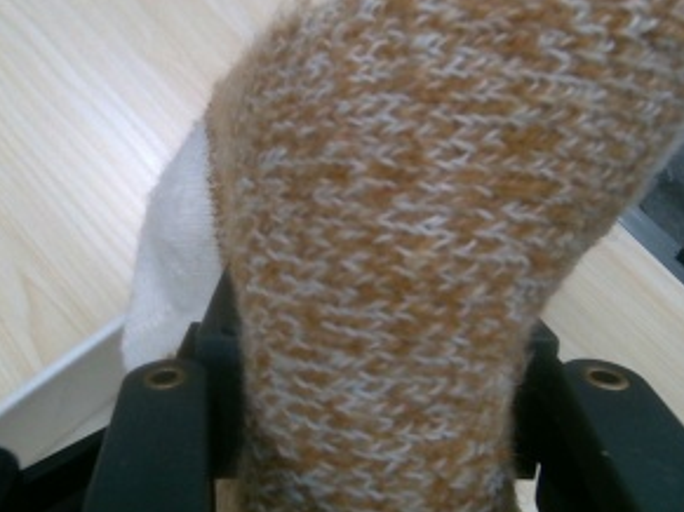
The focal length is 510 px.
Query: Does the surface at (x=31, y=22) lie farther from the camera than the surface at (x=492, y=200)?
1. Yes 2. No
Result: 1
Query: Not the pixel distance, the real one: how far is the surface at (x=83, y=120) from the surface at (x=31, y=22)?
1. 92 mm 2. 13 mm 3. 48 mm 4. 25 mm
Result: 1
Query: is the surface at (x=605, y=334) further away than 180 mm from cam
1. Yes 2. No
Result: 1
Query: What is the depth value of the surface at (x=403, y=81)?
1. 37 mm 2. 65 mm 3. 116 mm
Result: 2
